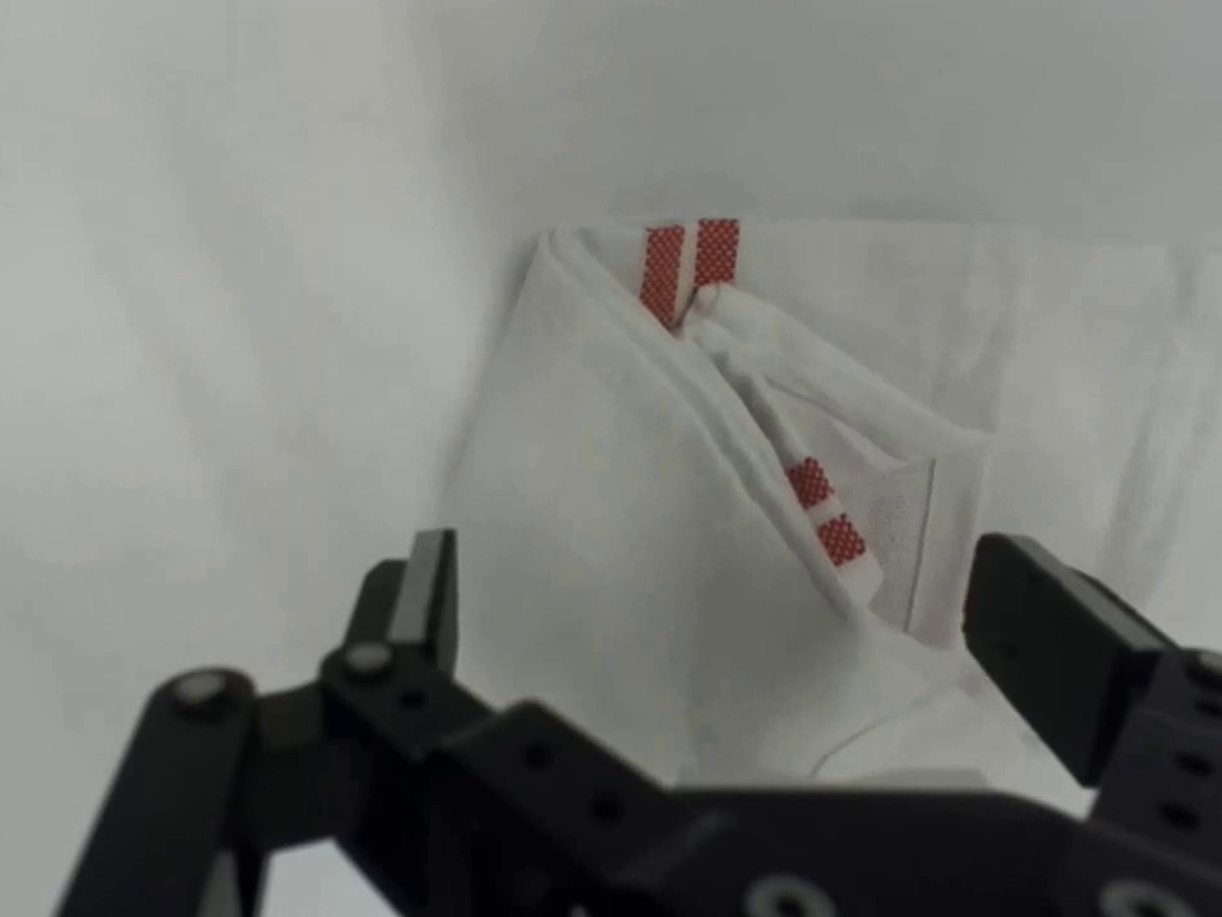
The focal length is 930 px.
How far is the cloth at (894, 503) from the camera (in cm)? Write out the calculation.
Actual size ≈ 19.7 cm
Edges: (449, 492), (1174, 511)
Apparent size = sqrt((1174 - 449)^2 + (511 - 492)^2) = 725 px
Depth = focal length * actual size / apparent size = 930 * 19.7 / 725 = 25.3 cm
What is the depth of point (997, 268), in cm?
23.3
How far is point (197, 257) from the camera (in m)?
0.25
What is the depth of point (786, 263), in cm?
23.8
